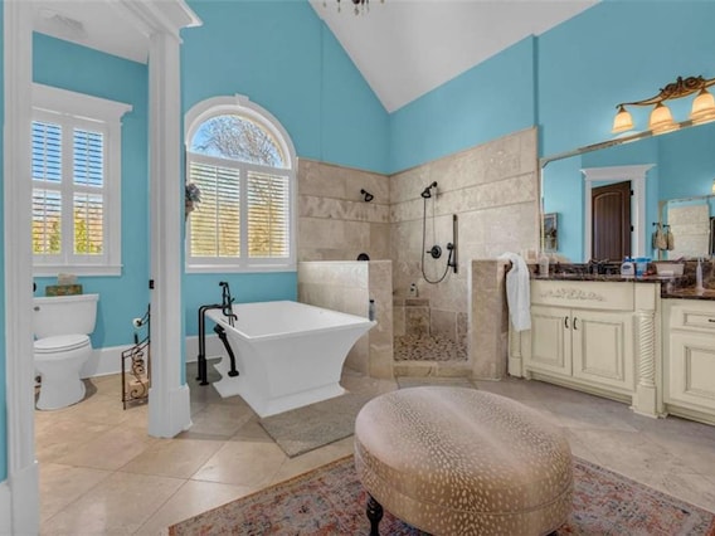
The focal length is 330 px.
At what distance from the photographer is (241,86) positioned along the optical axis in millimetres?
3527

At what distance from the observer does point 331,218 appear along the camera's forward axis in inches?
164

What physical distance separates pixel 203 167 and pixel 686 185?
13.5 feet

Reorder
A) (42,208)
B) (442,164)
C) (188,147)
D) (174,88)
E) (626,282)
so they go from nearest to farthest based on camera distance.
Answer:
(174,88), (626,282), (42,208), (188,147), (442,164)

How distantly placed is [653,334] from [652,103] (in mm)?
1752

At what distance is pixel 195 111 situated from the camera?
3.24 meters

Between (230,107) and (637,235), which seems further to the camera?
(230,107)

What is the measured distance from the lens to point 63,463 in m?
1.64

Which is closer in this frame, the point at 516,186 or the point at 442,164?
the point at 516,186

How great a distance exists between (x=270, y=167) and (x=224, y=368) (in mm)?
2212

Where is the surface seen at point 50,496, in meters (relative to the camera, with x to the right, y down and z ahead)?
(-1.35, 1.00, 1.41)

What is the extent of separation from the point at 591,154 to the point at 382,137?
2634 millimetres

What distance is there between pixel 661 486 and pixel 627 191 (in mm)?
2150

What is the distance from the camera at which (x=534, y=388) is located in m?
2.65

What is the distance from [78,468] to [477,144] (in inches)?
162

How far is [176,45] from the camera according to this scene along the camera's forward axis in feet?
6.25

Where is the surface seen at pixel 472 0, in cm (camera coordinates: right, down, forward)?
(113, -264, 326)

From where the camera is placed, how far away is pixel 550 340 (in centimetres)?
268

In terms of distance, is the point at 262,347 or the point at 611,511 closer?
the point at 611,511

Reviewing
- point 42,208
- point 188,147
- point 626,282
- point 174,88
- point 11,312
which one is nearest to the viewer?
point 11,312

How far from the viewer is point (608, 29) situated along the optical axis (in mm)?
2779

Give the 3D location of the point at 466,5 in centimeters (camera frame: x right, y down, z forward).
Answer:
(109, -264, 333)

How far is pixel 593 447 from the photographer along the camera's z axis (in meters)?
1.82
